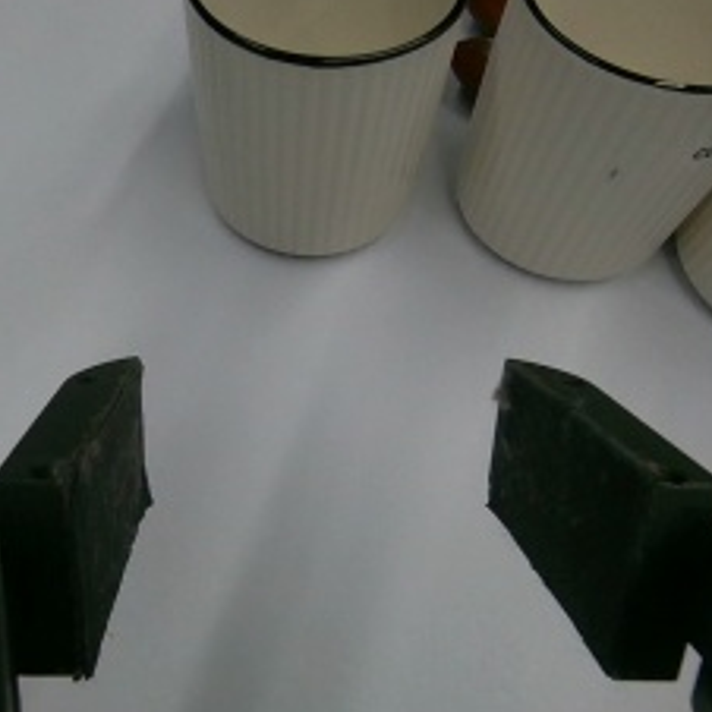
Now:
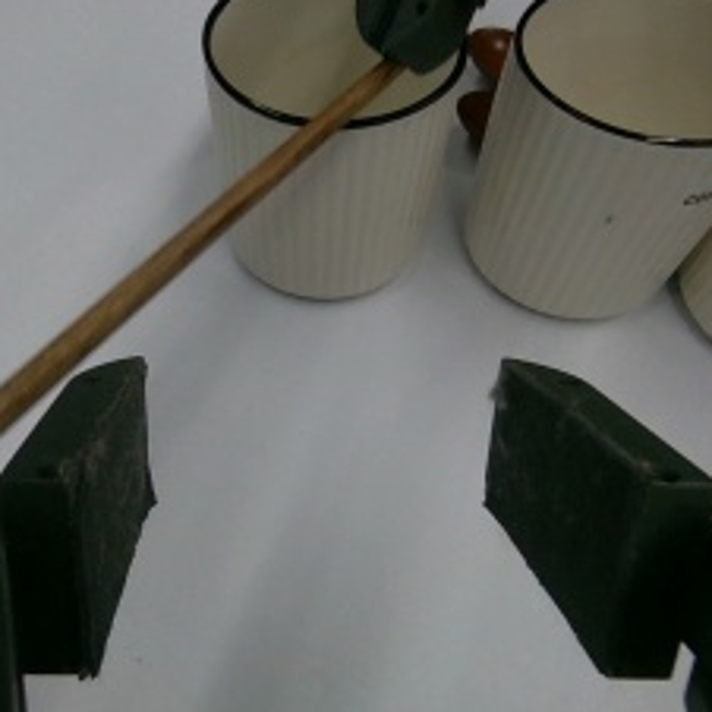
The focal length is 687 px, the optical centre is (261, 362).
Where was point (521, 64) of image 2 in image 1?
[527, 0]
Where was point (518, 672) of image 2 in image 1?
[507, 645]
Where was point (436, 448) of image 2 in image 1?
[424, 414]
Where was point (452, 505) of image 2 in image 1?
[440, 473]
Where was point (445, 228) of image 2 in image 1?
[435, 184]
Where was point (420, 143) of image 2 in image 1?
[417, 86]
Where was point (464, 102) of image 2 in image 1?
[460, 49]
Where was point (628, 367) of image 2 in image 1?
[622, 331]
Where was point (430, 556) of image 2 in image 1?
[417, 526]
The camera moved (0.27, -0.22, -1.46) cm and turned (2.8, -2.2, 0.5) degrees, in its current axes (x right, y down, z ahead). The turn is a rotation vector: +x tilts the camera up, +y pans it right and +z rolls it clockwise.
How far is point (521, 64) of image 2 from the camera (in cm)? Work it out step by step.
In image 1: (527, 0)
Lens distortion: small
With the camera's turn undone = (527, 0) rotated by (-2.8, 2.2, -0.5) degrees = (548, 34)
Disparity in y = 34 - 64 = -30 px
Pixels from centre = 34 - 362 = -328 px
Depth = (focal length * move down - pixels from centre * move ahead) / disparity = (687 * (-0.22) - (-328) * (-1.46)) / (-30) = (-151.14 - 478.88) / (-30) = -630.02 / (-30) = 21.0 cm
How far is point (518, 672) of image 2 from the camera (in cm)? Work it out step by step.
In image 1: (507, 645)
Lens distortion: small
With the camera's turn undone = (507, 645) rotated by (-2.8, 2.2, -0.5) degrees = (546, 687)
Disparity in x = 546 - 518 = 28 px
Pixels from centre = 546 - 261 = 285 px
Depth = (focal length * move right - pixels from centre * move ahead) / disparity = (687 * 0.27 - 285 * (-1.46)) / 28 = (185.49 - (-416.1)) / 28 = 601.59 / 28 = 21.5 cm
